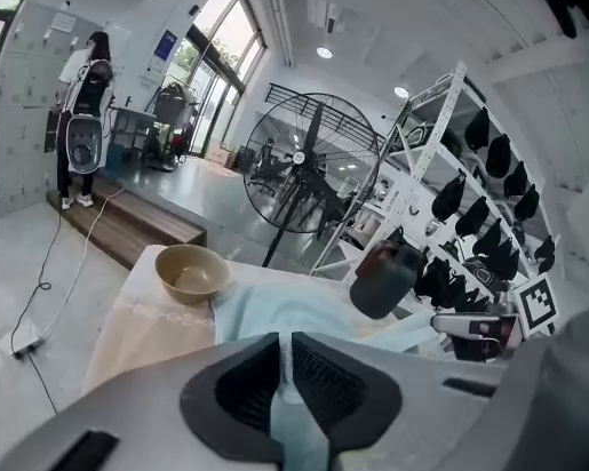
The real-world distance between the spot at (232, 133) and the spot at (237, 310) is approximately 6488 millimeters.
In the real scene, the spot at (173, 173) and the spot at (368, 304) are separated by 3155 millimeters, point to point.
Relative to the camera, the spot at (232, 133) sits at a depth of 5260 millimeters.
